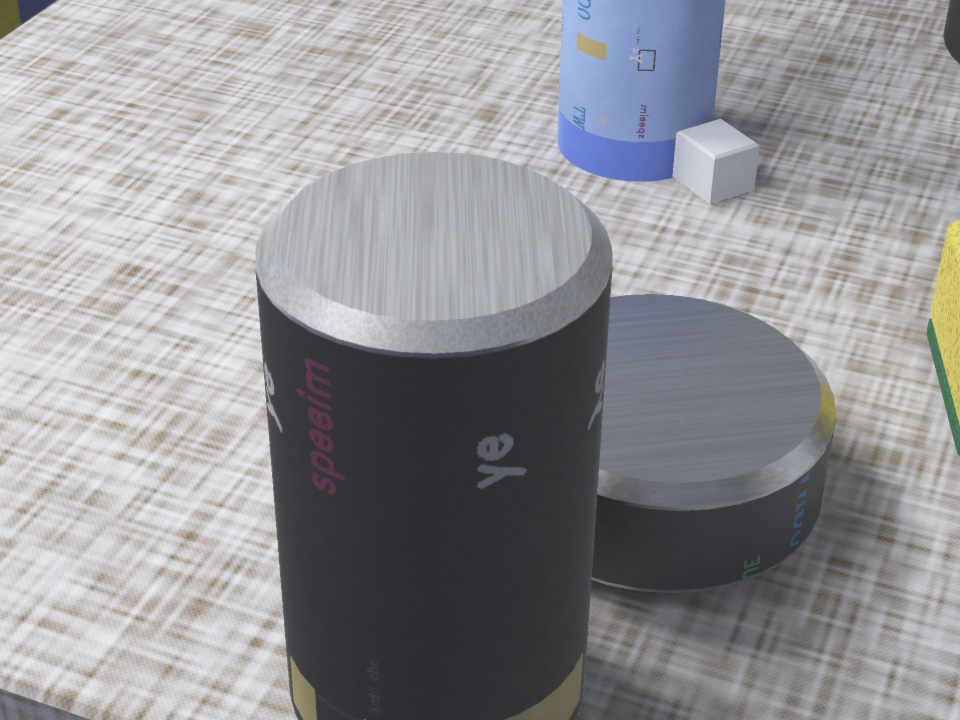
- Guess how far the spot at [740, 563] is from the lens. (Unit: inches) No need to be exact.
- 16 in.
- Depth comparison between the block at [715, 161] and the spot at [851, 494]: which is farther?
- The block at [715, 161].
- Which object, the can at [705, 446] or the spot at [689, 130], has more distance to the camera?
- The spot at [689, 130].
- Can you measure the block at [715, 161] to the can at [705, 446] in inches? No need to be exact.
- 7 in.
- Tell me the distance between the camera and the spot at [741, 454]. (Unit: inches) No need to be exact.
- 16 in.
- Along the viewing direction, how far away is the spot at [762, 522] in inches? No need to be exact.
- 16 in.
- Find the distance between the spot at [301, 302] and the camera. (Unit: inches) No need to be exact.
- 12 in.
- Is the camera more than 30 in away from the spot at [693, 319]? Yes or no?
- No.
